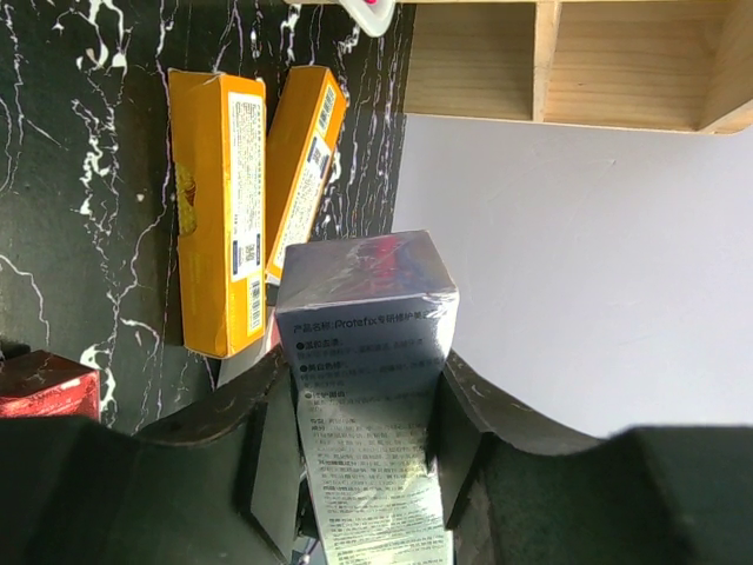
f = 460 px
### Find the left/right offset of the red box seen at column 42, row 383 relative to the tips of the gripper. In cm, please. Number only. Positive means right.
-14.4

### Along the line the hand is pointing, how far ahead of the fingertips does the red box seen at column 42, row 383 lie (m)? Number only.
0.013

